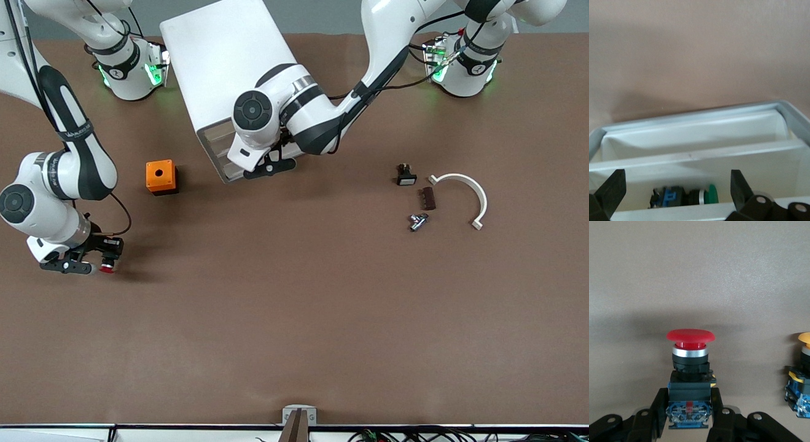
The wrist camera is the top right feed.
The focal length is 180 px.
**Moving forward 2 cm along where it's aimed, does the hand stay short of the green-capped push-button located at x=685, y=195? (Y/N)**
Y

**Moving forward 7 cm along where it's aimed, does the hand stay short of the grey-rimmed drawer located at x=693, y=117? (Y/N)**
Y

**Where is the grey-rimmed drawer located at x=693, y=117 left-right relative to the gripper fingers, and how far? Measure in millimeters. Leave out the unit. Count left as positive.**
-16

